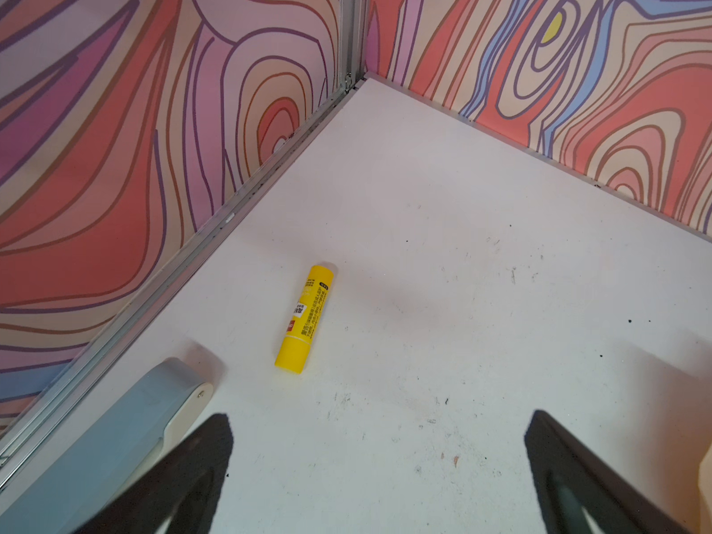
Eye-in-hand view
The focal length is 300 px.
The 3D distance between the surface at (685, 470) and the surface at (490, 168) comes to 15 inches.
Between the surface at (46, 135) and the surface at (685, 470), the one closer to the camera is the surface at (46, 135).
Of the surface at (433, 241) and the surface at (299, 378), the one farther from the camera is the surface at (433, 241).
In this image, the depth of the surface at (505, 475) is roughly 10 inches.
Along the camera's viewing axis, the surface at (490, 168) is 17 inches out.
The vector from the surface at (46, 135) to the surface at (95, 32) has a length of 3 inches.
